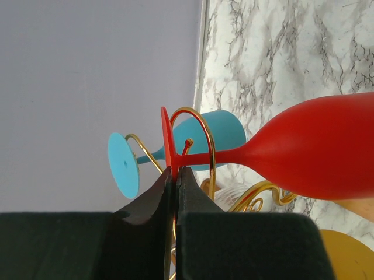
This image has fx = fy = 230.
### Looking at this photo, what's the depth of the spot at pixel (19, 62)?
It's roughly 42.5cm from the lens.

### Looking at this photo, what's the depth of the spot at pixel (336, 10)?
It's roughly 36.3cm from the lens.

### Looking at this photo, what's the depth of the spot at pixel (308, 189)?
It's roughly 15.4cm from the lens.

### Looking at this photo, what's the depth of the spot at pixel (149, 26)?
It's roughly 55.0cm from the lens.

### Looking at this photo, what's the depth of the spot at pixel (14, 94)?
It's roughly 43.6cm from the lens.

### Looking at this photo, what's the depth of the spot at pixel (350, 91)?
It's roughly 36.4cm from the lens.

